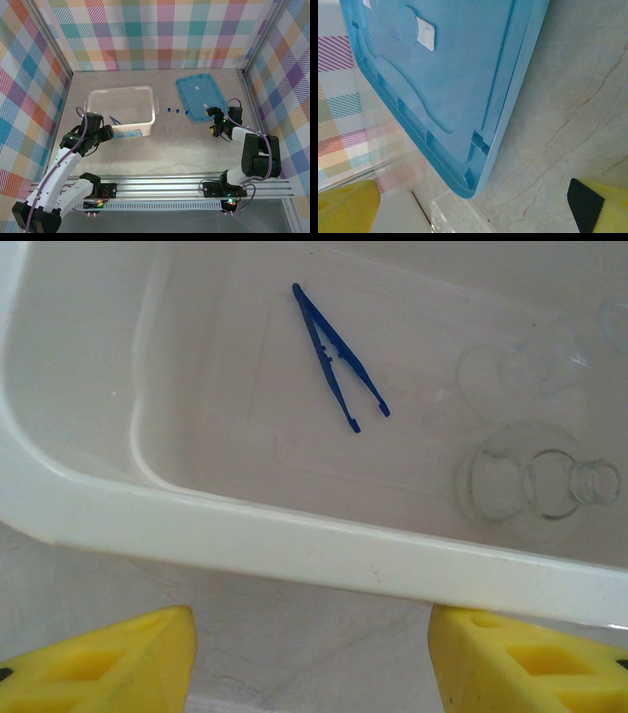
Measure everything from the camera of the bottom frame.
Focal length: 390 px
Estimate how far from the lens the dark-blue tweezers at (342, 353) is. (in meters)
Roughly 0.263 m
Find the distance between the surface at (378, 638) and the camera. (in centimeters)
Roughly 24.8 cm
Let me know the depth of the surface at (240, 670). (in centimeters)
Roughly 23.0 cm
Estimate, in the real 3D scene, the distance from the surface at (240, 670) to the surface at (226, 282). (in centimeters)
Roughly 25.0 cm
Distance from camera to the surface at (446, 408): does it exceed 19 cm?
Yes
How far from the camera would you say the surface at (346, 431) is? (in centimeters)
Roughly 26.2 cm
